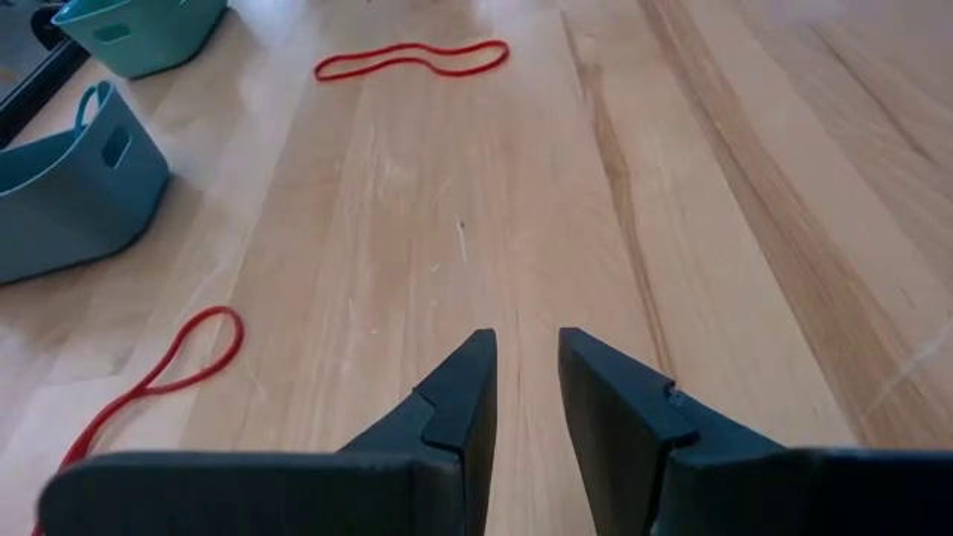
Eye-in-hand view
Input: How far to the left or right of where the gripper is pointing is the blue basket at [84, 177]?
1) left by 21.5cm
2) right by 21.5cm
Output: 1) left by 21.5cm
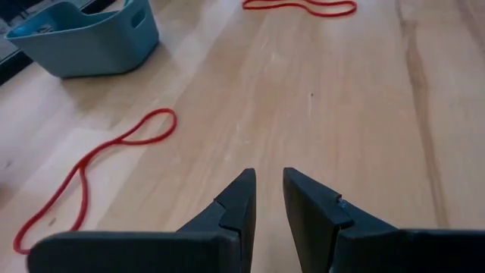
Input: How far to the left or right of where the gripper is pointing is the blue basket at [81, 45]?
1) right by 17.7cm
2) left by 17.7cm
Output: 2) left by 17.7cm
